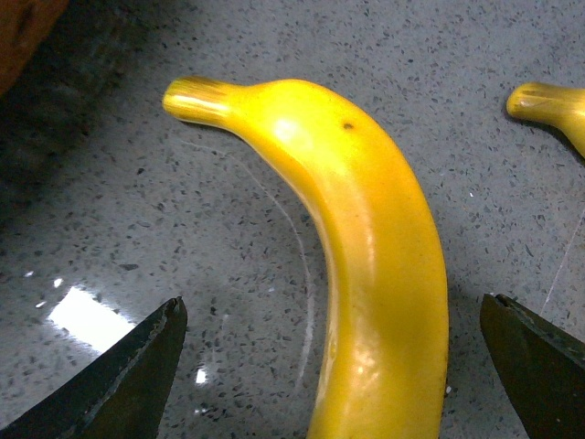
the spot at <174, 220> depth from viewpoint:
140 millimeters
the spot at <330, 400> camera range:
107 millimeters
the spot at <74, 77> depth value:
144 millimeters
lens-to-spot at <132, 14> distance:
157 millimeters
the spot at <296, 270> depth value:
146 millimeters
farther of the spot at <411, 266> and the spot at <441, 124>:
the spot at <441, 124>
